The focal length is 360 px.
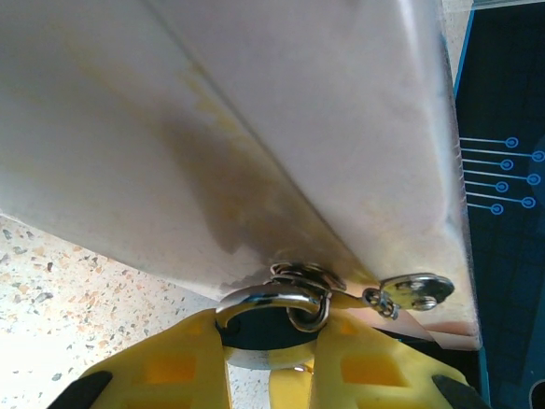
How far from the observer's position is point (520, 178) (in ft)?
1.918

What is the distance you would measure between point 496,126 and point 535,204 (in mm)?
143

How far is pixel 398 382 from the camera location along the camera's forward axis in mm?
67

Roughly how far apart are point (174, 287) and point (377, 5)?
178mm

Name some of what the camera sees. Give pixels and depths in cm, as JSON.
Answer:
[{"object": "shackle", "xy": [273, 302], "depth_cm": 7.6}]

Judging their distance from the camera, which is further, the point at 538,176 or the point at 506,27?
the point at 506,27

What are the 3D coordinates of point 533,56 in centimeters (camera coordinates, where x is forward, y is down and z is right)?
(59.5, -24.3, 42.8)

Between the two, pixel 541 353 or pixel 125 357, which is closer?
pixel 125 357

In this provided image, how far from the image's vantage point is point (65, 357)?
0.149m

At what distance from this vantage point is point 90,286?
0.498 ft

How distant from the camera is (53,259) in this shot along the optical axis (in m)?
0.137

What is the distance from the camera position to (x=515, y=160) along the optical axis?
1.938 feet

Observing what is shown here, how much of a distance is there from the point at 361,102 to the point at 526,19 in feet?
2.486

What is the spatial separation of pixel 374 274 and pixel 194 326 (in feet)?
0.144

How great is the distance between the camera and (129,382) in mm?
62

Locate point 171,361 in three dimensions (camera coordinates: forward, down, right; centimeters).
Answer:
(7.0, 3.0, -2.0)

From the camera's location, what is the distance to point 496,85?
24.43 inches

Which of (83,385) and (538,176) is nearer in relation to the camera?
(83,385)
